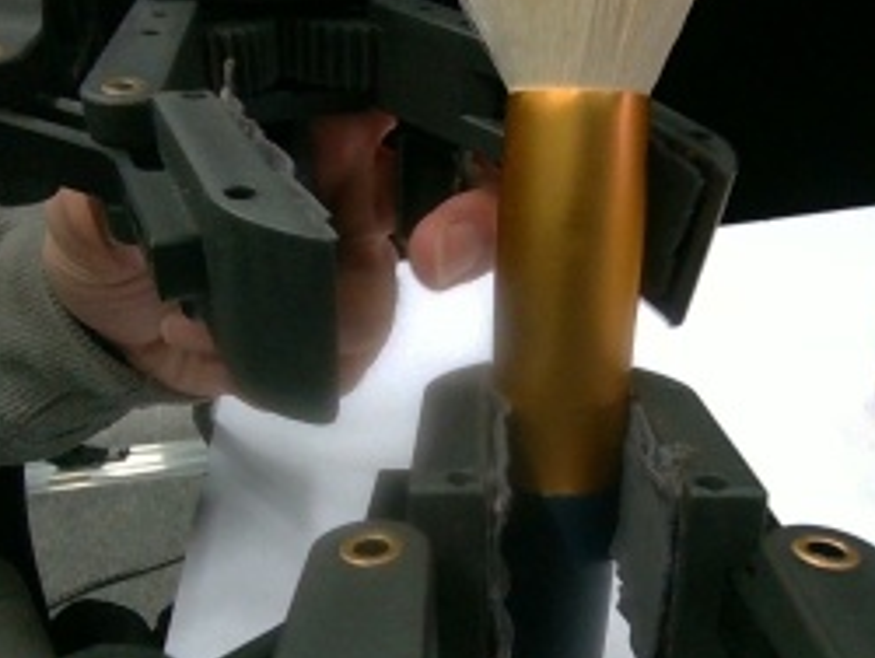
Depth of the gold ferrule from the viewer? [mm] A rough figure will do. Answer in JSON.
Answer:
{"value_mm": 78}
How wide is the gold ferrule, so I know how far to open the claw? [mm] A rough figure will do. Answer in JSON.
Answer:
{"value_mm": 15}
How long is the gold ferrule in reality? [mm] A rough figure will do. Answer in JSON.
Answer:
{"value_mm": 42}
